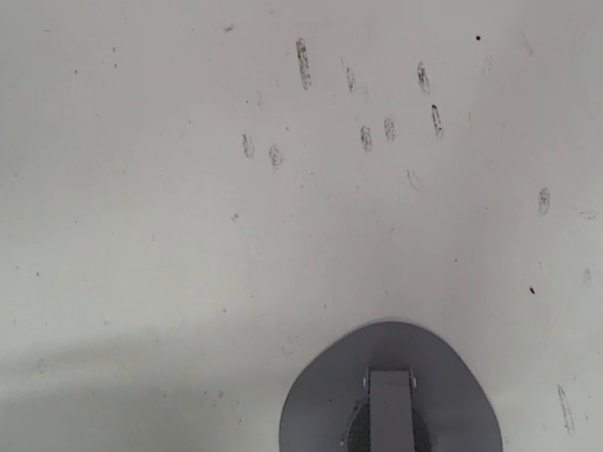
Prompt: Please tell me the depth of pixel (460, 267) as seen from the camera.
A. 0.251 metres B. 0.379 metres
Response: A

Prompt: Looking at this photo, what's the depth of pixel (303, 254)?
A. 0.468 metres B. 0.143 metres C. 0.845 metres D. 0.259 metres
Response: D

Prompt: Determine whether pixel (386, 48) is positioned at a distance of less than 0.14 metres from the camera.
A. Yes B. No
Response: B

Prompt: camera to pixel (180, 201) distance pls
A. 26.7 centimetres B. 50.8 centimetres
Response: A

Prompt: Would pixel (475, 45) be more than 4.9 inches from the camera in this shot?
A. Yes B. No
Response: A

